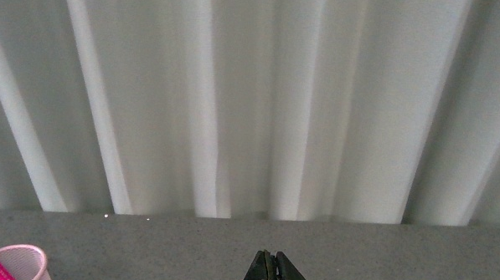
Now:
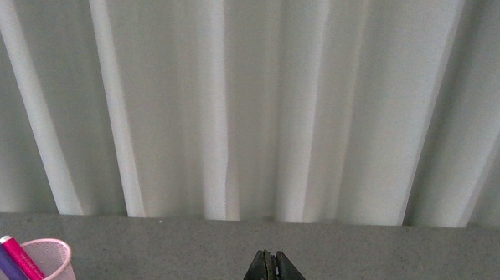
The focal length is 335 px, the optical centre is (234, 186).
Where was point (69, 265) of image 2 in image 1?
[45, 273]
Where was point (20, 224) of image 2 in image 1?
[0, 222]
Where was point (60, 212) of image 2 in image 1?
[44, 209]
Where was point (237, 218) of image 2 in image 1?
[228, 216]
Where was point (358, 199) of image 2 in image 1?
[355, 196]
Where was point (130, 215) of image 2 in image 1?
[116, 212]
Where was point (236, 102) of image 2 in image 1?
[226, 94]
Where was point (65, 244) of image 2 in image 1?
[41, 251]
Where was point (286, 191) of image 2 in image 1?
[279, 188]
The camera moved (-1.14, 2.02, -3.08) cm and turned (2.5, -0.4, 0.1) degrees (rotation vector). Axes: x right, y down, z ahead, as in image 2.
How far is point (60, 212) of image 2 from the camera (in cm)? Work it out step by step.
In image 1: (44, 209)
Lens distortion: small
Corrected for the turn = (44, 209) rotated by (-2.5, 0.4, -0.1) degrees = (46, 224)
Shift in x = 46 − 60 = -14 px
Pixels from centre = 46 − 234 = -188 px
Depth = (focal length × move right − pixels from centre × move ahead) / shift = (335 × (-1.14) − (-188) × (-3.08)) / (-14) = (-381.9 − 579.04) / (-14) = -960.94 / (-14) = 68.6 cm
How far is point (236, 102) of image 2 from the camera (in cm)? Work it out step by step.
In image 1: (226, 94)
Lens distortion: small
Corrected for the turn = (226, 94) rotated by (-2.5, 0.4, -0.1) degrees = (228, 110)
Shift in x = 228 − 236 = -8 px, too small to triangulate
Depth by eye ≈ 54.4 cm
